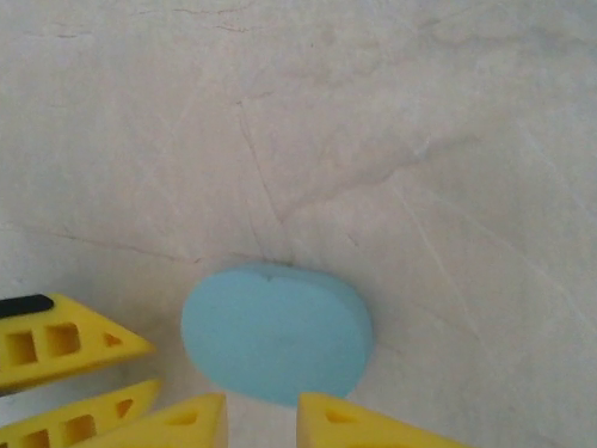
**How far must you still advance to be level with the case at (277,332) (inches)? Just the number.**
1.8

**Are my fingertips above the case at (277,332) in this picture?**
no

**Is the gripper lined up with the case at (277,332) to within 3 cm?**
yes

